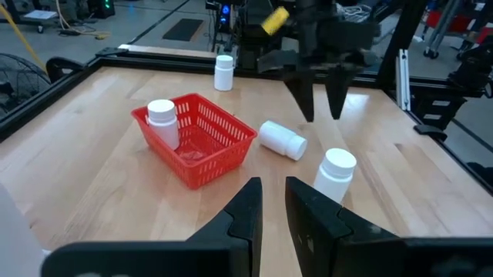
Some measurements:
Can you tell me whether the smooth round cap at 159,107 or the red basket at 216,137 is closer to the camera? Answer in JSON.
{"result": "smooth round cap"}
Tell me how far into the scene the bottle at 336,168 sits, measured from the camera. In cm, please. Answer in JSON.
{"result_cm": 28.2}
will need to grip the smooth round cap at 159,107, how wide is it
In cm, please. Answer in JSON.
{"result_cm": 3.7}
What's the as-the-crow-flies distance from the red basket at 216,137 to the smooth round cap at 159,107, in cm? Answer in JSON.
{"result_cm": 10.1}
